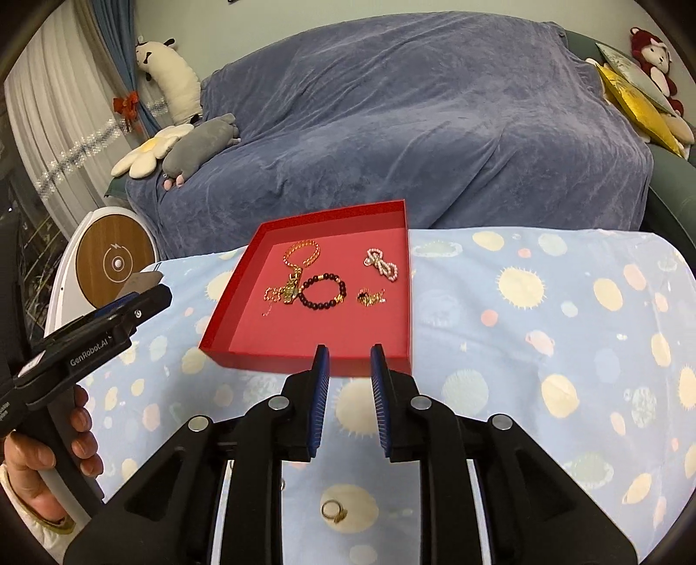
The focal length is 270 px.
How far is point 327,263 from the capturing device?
0.388 meters

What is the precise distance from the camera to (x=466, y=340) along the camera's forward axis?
0.836 feet

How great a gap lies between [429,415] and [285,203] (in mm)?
871

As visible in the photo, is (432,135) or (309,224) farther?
(432,135)

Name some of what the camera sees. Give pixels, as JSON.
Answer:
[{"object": "gold ring", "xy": [334, 510]}]

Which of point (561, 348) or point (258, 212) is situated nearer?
point (561, 348)

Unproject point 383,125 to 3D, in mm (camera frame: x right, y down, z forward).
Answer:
(110, -496, 742)

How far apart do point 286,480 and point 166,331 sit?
1.072ft

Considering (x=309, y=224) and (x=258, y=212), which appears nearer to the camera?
(x=309, y=224)

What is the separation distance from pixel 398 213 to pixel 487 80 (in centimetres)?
93.4

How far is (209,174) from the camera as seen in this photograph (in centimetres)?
91.2

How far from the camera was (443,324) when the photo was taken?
0.899 ft

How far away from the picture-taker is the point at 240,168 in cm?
84.9

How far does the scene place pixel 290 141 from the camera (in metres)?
0.909

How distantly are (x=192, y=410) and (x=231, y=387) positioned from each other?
69 mm

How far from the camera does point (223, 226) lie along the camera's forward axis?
0.958 metres

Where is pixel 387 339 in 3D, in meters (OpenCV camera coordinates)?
(0.042, 0.062, 0.280)

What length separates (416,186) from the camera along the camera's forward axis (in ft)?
2.350
